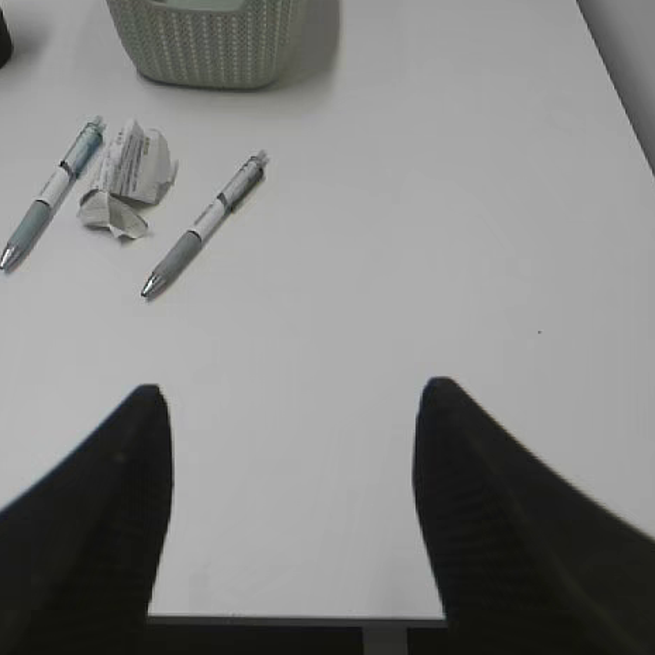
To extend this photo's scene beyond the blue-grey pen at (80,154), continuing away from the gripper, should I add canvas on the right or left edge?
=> left
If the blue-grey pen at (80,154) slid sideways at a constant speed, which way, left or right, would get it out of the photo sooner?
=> left
